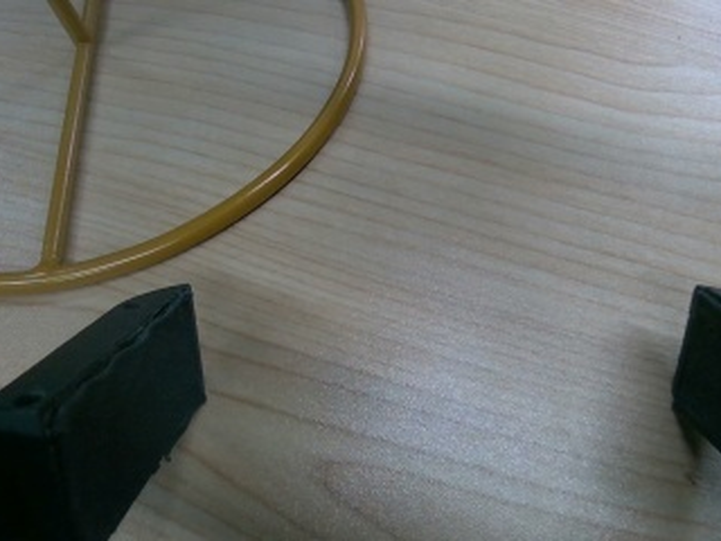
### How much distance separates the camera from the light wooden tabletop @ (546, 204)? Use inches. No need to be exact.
5 in

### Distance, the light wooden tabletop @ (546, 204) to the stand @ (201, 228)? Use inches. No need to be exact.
4 in

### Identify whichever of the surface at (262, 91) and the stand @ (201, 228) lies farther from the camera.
the surface at (262, 91)

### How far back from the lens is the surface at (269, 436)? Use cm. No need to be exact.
11 cm

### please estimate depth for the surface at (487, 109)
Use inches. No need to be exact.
6 in

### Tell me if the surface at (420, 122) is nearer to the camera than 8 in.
yes

